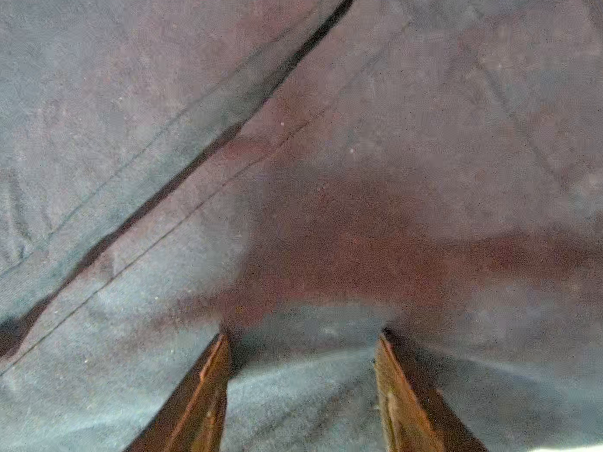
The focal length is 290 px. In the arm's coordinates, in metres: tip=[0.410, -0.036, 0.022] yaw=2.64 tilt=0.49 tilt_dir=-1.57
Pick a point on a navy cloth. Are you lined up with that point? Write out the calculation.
Navy cloth: pixel (113, 111)
Spot straight below the gripper: (302, 350)
Error right in the image ~ -0.077 m
Error up in the image ~ 0.076 m
Image right, in the arm's axes = (cos(yaw), sin(yaw)) = (cos(2.64), sin(2.64)) = (-0.877, 0.481)
Image up, in the arm's axes = (-sin(yaw), cos(yaw)) = (-0.481, -0.877)
Move = error right * image right + error up * image up = -0.077 * (-0.877, 0.481) + 0.076 * (-0.481, -0.877) = (0.031, -0.104) m
New position = tip + move = (0.410, -0.036) + (0.031, -0.104) = (0.441, -0.140) m
Length of the move = sqrt(0.031**2 + (-0.104)**2) = 0.109 m
Lined up (within 0.02 m)? 0.109 >= 0.02, so no
